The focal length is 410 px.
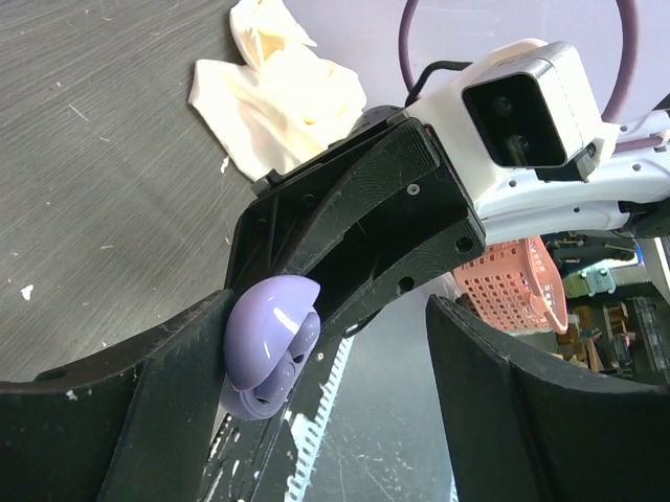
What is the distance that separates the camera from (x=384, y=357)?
611mm

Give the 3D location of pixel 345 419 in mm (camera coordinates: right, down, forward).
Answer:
(13, 207, 505)

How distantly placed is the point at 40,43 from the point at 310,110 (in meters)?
0.281

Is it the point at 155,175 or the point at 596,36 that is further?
the point at 596,36

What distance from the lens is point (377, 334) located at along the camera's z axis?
61.1cm

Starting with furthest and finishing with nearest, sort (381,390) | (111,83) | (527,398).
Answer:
(381,390), (111,83), (527,398)

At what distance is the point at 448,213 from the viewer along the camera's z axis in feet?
0.627

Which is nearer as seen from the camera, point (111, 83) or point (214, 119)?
point (111, 83)

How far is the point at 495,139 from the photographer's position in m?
0.179

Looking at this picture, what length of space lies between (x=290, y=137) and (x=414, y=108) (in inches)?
11.92

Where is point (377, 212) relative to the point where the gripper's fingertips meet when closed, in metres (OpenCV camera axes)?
(0.023, -0.036, 0.049)

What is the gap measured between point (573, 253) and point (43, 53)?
1.421 meters

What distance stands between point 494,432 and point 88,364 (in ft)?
0.277

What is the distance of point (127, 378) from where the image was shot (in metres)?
0.073

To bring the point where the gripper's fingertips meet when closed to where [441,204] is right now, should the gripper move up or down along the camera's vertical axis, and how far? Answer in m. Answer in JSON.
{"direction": "up", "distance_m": 0.039}

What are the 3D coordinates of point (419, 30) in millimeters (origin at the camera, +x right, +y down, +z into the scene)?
(126, -332, 607)

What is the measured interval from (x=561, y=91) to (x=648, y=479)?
0.452 ft

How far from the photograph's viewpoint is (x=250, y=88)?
0.457 metres

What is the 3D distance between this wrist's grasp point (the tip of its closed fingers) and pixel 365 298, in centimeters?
3.4

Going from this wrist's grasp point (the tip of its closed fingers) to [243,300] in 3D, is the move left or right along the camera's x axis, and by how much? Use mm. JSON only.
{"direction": "left", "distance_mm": 27}

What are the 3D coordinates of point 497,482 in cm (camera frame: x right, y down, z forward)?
(3.5, 4.9, 8.6)

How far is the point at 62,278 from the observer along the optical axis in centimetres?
29.4

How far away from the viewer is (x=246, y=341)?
0.405 feet

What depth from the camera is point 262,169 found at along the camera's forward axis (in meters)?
0.474

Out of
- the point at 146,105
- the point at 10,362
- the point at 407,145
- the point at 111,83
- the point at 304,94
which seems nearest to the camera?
the point at 407,145

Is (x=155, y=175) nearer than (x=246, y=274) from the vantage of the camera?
No

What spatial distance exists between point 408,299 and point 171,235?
1.490 ft
